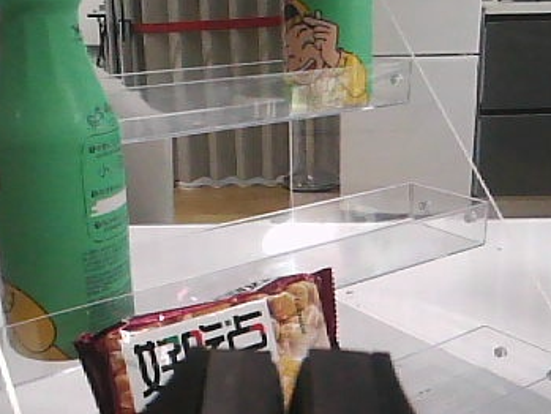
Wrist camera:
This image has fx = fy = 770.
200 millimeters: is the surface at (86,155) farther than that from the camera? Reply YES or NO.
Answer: YES
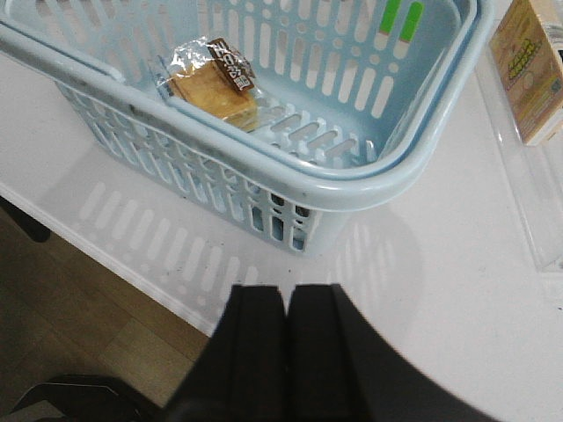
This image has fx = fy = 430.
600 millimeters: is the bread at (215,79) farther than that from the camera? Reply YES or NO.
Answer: NO
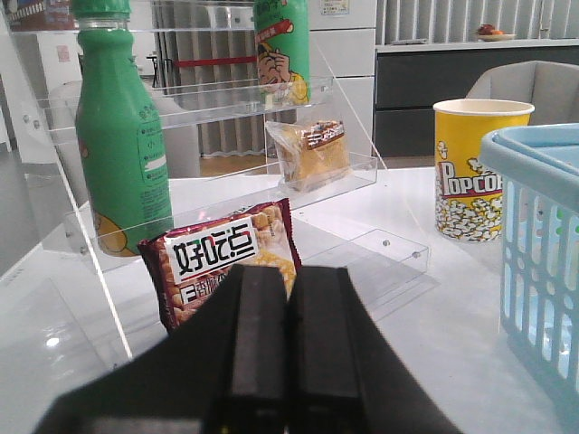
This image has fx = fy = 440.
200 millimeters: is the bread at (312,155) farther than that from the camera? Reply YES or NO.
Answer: YES
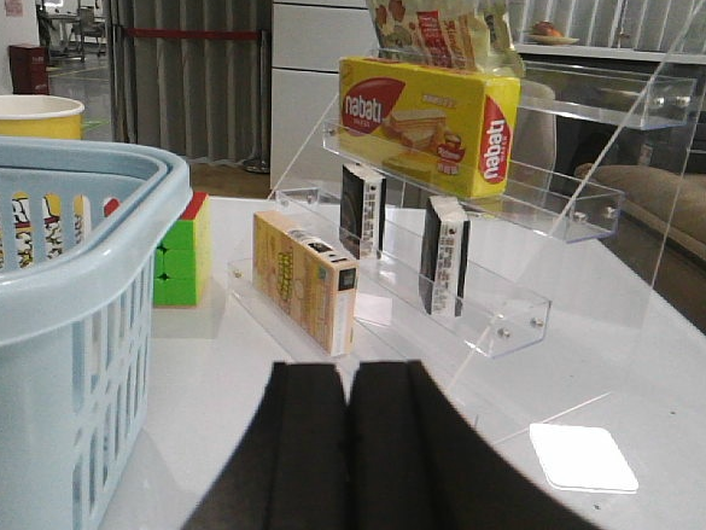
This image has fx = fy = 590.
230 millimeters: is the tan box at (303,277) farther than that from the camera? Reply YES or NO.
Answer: YES
